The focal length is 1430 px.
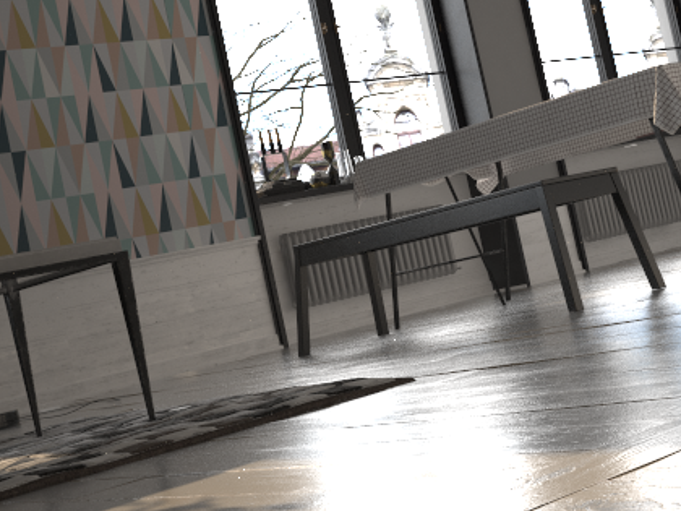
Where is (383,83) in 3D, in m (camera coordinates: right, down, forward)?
(1.45, -5.81, 48.26)

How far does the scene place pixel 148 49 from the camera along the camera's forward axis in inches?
289

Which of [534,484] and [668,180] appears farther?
[668,180]

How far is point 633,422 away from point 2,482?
1508 millimetres

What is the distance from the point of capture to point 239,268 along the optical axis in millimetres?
7478

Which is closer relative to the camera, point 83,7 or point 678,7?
point 83,7

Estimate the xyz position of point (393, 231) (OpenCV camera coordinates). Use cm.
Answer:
(20, -9, 552)

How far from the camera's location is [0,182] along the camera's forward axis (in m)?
6.81

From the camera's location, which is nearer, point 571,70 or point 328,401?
point 328,401

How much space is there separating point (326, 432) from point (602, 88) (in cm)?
295

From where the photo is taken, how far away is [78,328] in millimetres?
6928

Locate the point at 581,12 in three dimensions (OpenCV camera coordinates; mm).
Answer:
(9291, -9391, 54451)

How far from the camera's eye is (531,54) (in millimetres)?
8940

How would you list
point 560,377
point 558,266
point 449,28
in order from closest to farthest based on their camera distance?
point 560,377 → point 558,266 → point 449,28

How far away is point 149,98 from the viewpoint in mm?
7321

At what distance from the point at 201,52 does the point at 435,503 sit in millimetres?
6118

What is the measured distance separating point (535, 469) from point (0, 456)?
92.7 inches

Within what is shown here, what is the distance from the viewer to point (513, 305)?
6372 millimetres

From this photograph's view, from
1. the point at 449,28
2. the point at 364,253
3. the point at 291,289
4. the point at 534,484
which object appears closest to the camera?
the point at 534,484

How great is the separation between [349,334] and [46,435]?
3100mm

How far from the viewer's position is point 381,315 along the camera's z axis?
20.7ft

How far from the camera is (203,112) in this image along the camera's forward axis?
24.6 feet

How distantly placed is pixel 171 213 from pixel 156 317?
0.53 meters
